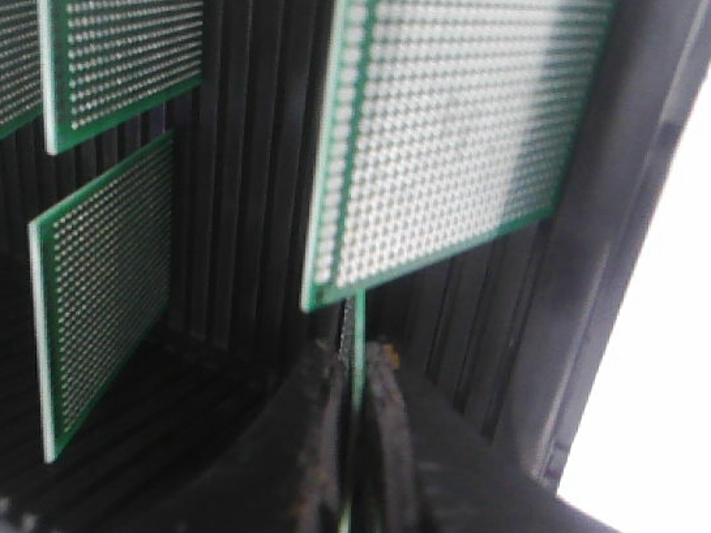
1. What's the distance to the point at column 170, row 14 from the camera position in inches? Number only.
5.8
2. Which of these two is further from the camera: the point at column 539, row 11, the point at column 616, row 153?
point at column 616, row 153
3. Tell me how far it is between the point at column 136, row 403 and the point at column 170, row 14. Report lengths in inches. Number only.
4.4
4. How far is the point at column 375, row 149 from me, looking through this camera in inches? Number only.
3.7
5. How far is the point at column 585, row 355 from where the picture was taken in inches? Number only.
6.4
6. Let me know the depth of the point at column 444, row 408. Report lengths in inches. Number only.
3.5
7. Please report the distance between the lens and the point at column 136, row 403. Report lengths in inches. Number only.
7.6
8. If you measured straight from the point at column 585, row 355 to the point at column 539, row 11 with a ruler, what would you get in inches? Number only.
3.5
